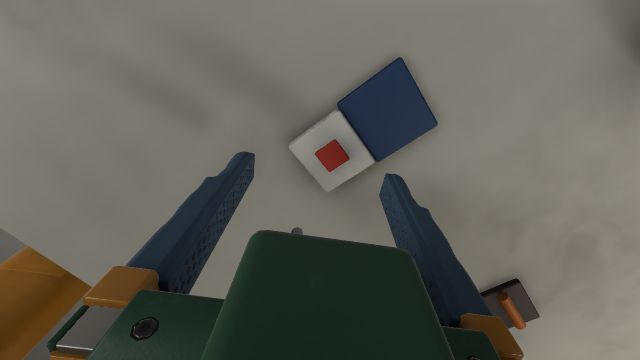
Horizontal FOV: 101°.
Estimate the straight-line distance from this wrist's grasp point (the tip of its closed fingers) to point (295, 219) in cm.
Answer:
6.6

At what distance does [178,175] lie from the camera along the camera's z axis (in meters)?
0.205

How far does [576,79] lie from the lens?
16.8 centimetres

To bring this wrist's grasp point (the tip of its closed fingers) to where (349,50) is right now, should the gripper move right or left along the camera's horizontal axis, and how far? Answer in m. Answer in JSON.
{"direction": "right", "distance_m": 0.019}

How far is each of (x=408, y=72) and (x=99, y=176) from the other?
237mm

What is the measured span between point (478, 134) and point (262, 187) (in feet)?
0.528

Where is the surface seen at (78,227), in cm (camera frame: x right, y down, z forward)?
(-20.8, 4.1, 22.9)

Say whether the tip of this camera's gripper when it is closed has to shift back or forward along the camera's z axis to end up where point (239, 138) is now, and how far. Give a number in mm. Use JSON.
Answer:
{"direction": "forward", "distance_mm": 22}

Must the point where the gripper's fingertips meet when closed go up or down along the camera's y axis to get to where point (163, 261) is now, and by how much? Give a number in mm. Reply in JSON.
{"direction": "down", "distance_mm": 27}

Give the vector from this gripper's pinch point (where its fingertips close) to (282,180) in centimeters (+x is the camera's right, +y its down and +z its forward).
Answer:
(-2.8, 0.4, 3.6)

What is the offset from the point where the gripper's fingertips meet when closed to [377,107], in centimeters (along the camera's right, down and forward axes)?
(3.8, -4.4, 0.5)

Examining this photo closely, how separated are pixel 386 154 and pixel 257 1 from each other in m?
0.123

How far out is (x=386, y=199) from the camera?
0.157 m

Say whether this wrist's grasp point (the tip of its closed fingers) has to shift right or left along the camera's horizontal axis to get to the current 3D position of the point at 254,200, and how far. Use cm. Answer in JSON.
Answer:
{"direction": "left", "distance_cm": 5.2}

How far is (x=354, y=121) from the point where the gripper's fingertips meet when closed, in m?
0.044

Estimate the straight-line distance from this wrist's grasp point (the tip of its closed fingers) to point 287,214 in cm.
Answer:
6.5

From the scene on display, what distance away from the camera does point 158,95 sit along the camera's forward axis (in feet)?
0.583

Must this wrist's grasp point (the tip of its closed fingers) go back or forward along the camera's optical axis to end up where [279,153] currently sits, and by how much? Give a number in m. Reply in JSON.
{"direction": "forward", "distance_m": 0.026}

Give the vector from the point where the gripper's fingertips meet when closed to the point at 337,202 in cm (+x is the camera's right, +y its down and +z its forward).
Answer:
(1.5, 2.1, 4.4)

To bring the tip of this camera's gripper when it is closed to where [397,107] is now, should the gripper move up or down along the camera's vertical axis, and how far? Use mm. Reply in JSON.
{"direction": "up", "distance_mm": 44}
